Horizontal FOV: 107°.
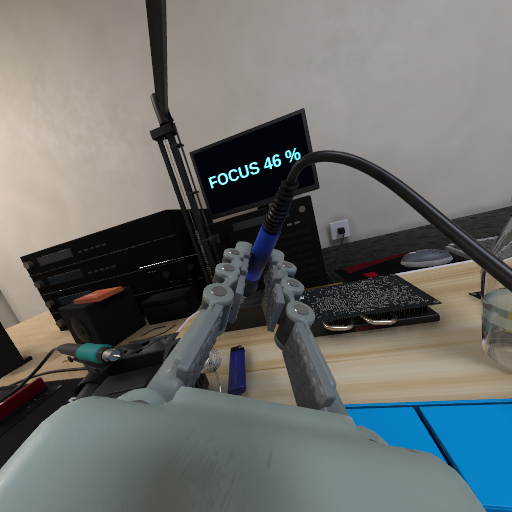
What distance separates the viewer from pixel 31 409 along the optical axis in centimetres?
26.1

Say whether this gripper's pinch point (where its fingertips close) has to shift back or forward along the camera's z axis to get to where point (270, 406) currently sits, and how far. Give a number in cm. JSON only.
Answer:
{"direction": "back", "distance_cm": 10.5}

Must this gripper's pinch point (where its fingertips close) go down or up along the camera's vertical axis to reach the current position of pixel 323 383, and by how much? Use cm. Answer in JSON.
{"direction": "down", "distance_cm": 3.4}

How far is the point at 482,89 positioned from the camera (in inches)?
28.54

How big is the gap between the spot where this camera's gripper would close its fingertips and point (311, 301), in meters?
0.215

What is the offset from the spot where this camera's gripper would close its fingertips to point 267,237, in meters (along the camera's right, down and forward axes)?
(0.006, -0.021, -0.028)

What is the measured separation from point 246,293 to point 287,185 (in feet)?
0.437

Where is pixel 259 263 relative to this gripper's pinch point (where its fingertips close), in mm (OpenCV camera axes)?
(2, -3, -1)

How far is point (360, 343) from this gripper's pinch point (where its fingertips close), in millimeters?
202

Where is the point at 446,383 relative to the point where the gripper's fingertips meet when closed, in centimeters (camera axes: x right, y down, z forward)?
(17.9, 11.2, 2.8)

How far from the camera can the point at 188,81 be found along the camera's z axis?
0.874 metres

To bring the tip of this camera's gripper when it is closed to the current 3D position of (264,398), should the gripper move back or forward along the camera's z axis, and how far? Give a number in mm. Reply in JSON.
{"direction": "forward", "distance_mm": 63}

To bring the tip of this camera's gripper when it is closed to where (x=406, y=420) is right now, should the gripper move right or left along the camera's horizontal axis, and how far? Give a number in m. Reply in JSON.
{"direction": "right", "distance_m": 0.120}

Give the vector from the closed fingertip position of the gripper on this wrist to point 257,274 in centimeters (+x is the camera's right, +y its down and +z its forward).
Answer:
(0.0, 0.7, 1.6)

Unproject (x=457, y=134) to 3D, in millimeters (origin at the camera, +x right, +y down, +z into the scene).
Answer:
(828, -499, 771)

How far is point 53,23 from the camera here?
901mm

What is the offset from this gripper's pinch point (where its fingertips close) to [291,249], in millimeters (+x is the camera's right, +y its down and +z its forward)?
(92, -26, 341)

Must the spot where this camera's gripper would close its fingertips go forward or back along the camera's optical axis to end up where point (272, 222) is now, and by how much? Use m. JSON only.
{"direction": "back", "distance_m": 0.037}
